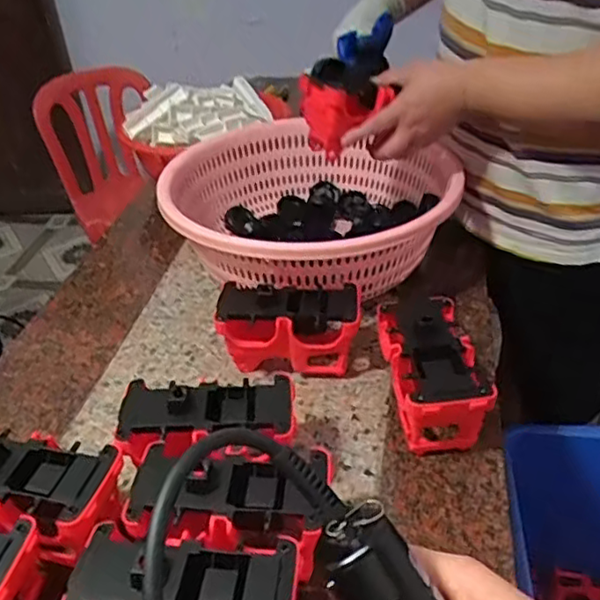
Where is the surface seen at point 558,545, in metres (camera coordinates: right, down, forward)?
(0.437, 0.415, 1.082)

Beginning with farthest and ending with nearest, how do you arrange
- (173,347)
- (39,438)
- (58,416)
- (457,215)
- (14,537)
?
1. (457,215)
2. (173,347)
3. (58,416)
4. (39,438)
5. (14,537)

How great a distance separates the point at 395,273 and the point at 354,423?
0.689 feet

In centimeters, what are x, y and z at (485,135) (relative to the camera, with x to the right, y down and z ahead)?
(22.4, -19.9, 77.2)

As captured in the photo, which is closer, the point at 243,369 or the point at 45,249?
the point at 243,369

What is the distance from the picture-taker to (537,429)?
0.961 m

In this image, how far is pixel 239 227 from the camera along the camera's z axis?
94.2 cm

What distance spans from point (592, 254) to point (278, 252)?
40.8cm

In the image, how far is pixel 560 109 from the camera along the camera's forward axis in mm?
620

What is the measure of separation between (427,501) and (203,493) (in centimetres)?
21.4

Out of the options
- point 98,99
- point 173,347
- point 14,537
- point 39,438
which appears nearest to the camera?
point 14,537

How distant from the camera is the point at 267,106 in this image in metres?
1.148

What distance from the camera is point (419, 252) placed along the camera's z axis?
78.6 cm

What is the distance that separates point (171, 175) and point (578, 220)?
521mm

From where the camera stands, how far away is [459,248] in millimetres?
935

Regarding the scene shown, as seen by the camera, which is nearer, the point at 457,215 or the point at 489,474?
the point at 489,474

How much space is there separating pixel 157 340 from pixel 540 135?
506 mm

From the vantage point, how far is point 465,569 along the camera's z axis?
27.9 cm

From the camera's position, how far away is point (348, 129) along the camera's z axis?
723 mm

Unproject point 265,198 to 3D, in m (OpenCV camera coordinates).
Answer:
(-0.055, -0.160, 1.009)

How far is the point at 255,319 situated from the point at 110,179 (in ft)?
5.018

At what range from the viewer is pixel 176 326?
0.813 m

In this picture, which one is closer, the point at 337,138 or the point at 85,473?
the point at 85,473
